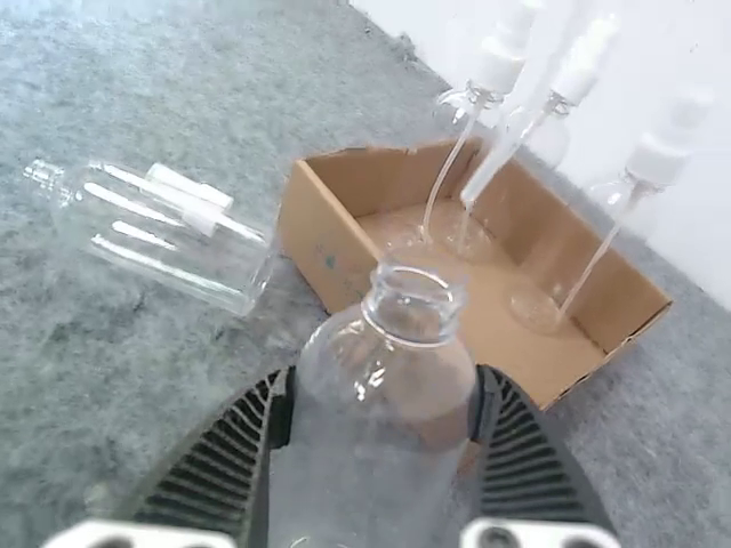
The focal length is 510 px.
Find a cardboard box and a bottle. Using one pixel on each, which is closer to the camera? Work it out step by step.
Cardboard box: pixel (351, 199), depth ≈ 30.0 cm
Bottle: pixel (166, 227), depth ≈ 26.3 cm
Comparison: 26.3 < 30.0
Answer: bottle
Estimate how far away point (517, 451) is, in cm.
9.8
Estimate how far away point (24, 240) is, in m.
0.23
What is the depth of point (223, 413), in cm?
10.6
